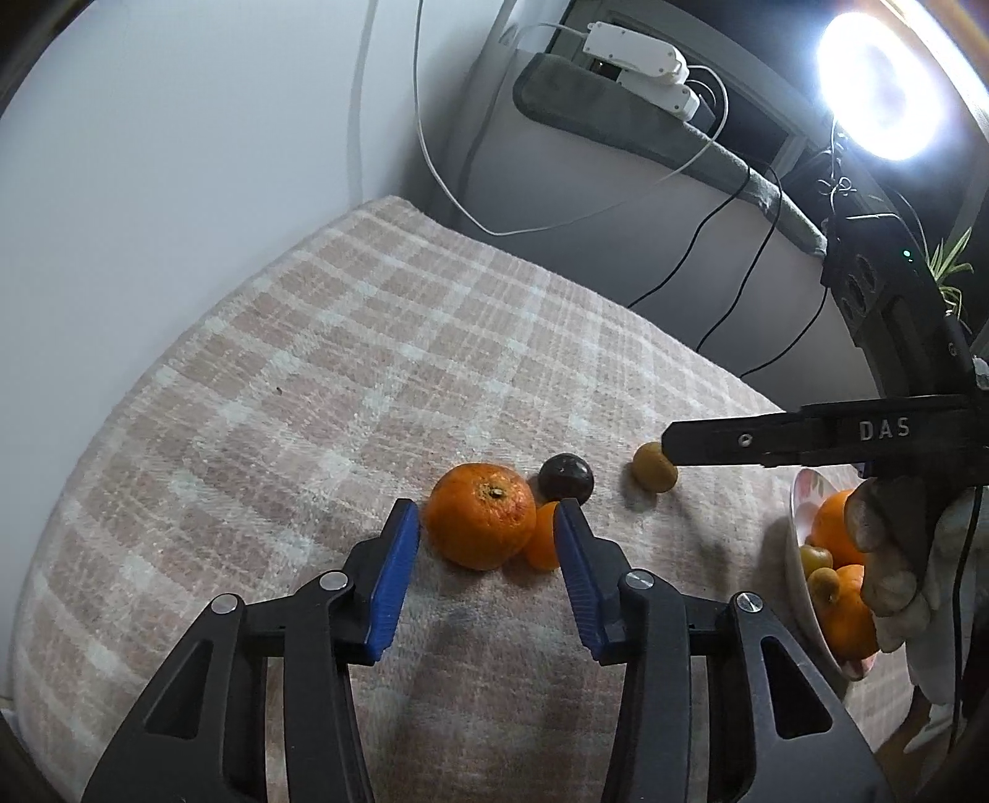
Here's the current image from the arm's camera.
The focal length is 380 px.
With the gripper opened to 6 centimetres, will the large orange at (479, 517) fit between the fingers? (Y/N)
Y
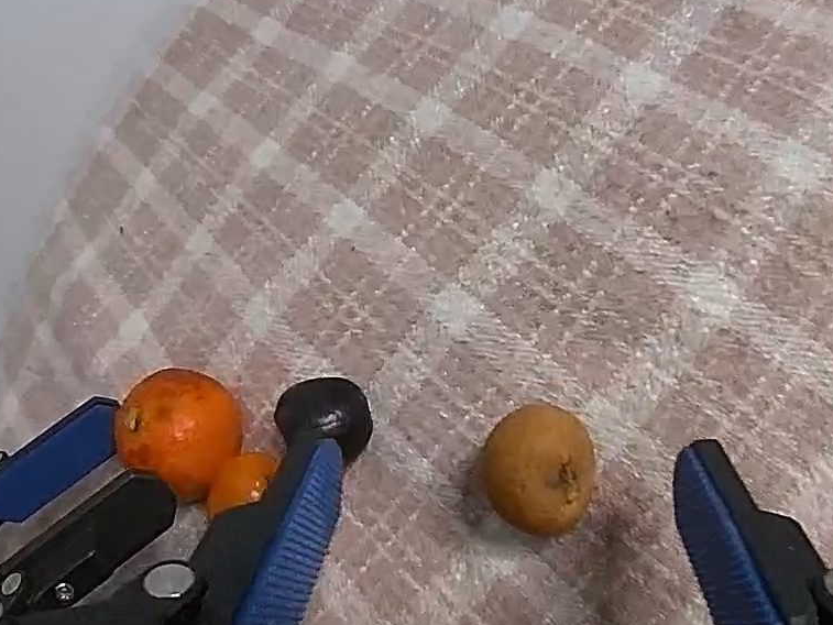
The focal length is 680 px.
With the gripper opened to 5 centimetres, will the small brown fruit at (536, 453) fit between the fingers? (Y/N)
Y
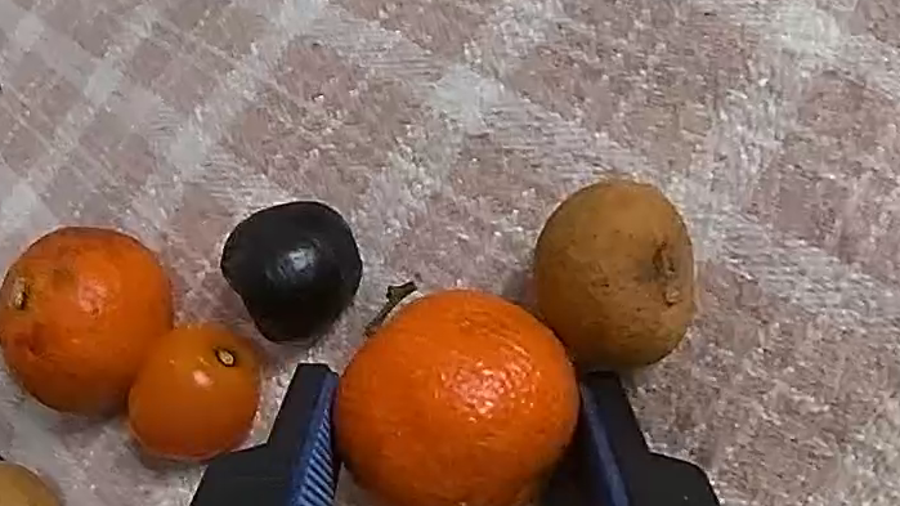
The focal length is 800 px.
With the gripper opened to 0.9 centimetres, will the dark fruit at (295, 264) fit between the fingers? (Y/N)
N
